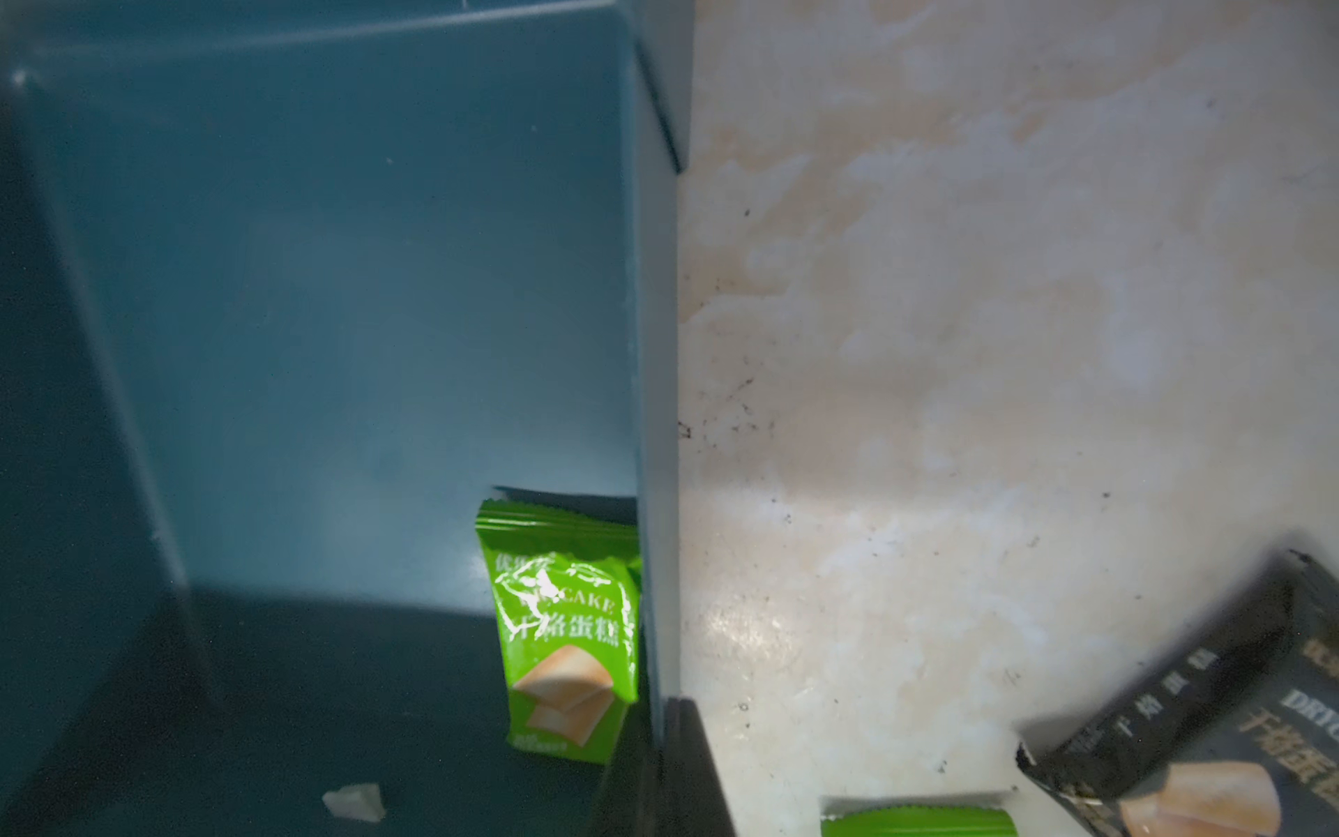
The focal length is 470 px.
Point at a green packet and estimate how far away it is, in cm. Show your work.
Position in the image: (565, 562)
Edge pixels: (553, 755), (558, 510)
Size in the image = √((558 - 553)² + (755 - 510)²) = 245 px
True size ≈ 6.8 cm
Distance = focal length × true size / size in the image = 470 × 6.8 / 245 = 13.0 cm
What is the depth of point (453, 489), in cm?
13.7
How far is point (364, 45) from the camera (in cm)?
11.0
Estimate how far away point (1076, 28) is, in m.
0.093
